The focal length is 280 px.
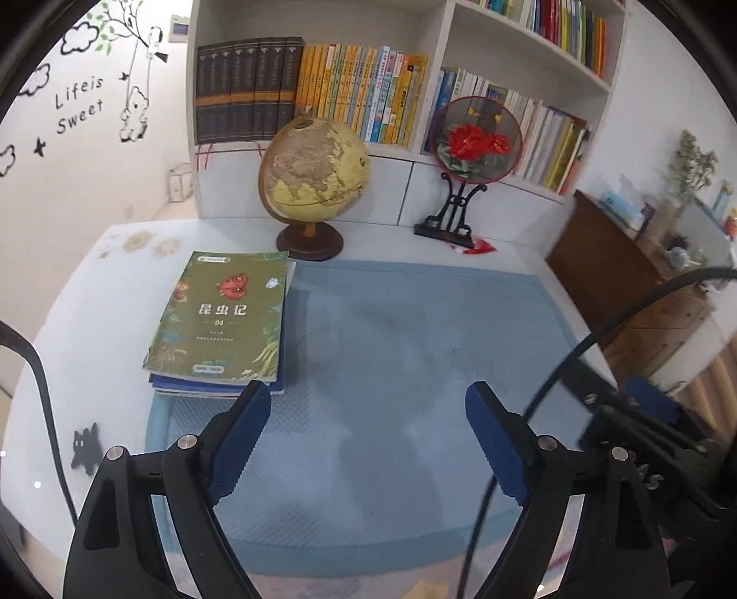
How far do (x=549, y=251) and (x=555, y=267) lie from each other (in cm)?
5.9

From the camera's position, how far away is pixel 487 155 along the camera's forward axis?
50.4 cm

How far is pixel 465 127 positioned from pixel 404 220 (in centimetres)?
27.7

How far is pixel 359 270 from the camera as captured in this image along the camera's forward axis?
522 mm

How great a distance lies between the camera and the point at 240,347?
303 mm

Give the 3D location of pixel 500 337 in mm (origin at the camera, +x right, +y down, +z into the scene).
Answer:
(239, 53, 461)

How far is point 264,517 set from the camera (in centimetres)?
22.6

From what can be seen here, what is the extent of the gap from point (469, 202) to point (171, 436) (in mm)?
747

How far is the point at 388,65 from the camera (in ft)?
1.39

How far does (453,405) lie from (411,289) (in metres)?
0.23

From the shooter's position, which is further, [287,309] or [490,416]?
[287,309]

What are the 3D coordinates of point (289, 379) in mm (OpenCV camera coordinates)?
(-99, 92, 348)

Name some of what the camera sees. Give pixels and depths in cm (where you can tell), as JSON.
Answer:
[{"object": "black cable", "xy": [575, 349]}, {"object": "white bookshelf", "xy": [441, 41]}, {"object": "blue desk mat", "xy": [414, 349], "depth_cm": 41.5}, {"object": "black stand", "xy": [457, 207], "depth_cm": 60.8}, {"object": "globe", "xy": [313, 175], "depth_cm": 38.1}]

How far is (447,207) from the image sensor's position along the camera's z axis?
0.61m

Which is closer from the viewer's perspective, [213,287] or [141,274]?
[213,287]

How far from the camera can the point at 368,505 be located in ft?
0.84

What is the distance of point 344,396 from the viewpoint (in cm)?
34.7
